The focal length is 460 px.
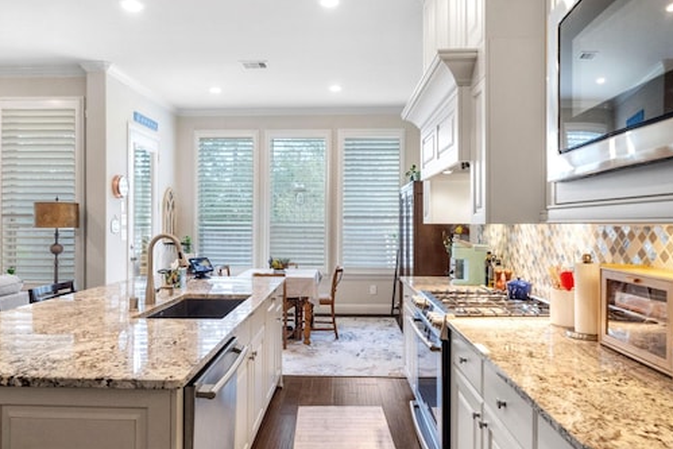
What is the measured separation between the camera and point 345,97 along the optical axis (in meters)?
6.32

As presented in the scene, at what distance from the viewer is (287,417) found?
330cm

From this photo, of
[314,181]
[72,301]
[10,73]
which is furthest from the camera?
[314,181]

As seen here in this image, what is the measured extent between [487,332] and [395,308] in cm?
485

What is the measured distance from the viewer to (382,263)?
6890mm

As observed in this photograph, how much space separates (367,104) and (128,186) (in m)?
3.46

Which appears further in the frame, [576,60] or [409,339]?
[409,339]

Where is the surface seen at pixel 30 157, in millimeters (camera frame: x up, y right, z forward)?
(780, -3541, 5152)

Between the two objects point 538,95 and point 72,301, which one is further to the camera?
point 72,301

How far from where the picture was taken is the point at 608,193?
4.26 feet

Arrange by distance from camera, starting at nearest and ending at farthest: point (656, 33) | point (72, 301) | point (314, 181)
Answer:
point (656, 33) → point (72, 301) → point (314, 181)

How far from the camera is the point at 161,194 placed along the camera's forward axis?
6.42m

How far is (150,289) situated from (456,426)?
5.53 ft

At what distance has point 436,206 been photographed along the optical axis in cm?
353

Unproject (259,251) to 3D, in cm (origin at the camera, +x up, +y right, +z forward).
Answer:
(-41, -118, 691)

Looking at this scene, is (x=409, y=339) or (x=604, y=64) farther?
(x=409, y=339)

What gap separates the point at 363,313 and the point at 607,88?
5859 mm

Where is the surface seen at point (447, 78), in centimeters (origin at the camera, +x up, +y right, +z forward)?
(79, 60, 248)

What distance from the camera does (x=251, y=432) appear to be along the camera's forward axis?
2.61 metres

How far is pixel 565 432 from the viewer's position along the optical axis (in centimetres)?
100

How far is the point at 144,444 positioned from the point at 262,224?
18.5 ft

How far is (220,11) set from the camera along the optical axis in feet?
12.2

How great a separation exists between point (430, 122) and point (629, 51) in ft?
6.69
